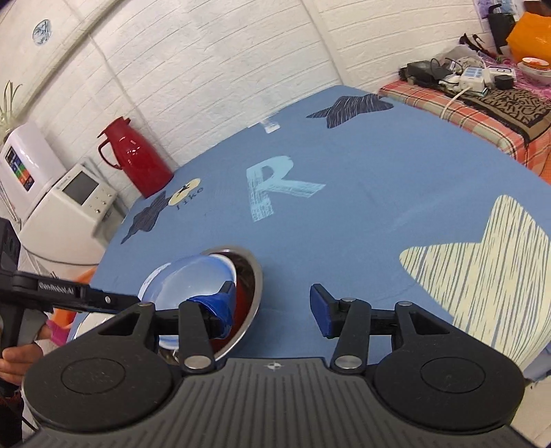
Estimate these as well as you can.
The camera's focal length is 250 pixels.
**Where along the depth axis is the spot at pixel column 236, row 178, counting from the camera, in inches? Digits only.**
21.1

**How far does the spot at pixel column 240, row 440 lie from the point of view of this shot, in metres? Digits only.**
0.033

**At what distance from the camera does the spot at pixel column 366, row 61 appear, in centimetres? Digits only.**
75.1

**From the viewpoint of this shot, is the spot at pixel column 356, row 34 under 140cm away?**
Yes.

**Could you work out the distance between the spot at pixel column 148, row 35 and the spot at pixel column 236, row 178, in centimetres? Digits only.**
64.2

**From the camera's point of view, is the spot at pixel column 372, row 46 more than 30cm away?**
Yes.

